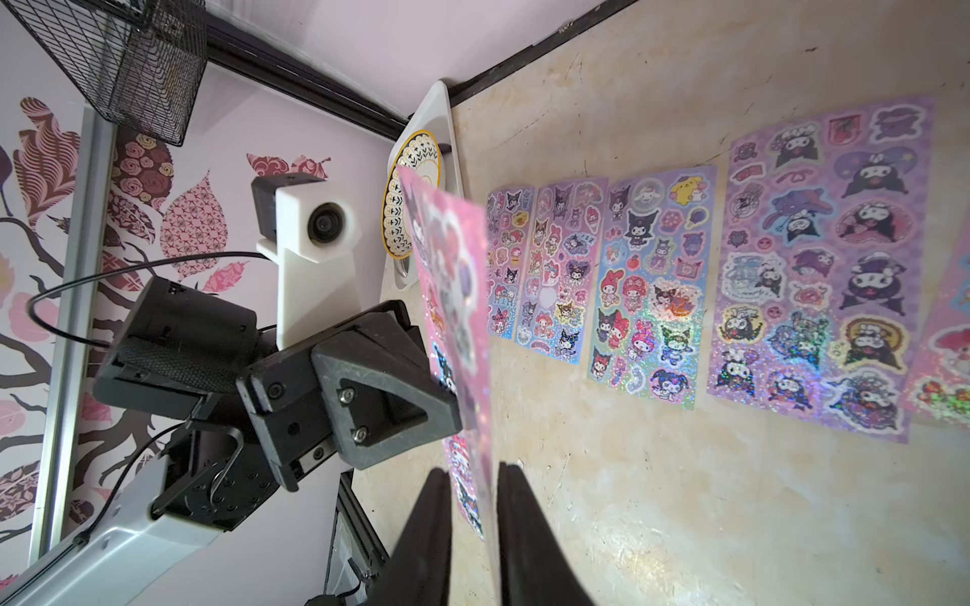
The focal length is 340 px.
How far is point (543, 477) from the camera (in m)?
0.336
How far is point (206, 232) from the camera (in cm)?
58.1
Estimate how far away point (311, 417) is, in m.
0.175
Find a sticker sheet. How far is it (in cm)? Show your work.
Position in the image: (816, 312)
Edge pixels: (807, 419), (834, 112)
Apparent size = √((834 − 807)² + (419 − 112)²) = 308 px
True size ≈ 16.9 cm
Depth = focal length × true size ÷ apparent size = 340 × 16.9 ÷ 308 = 18.7 cm
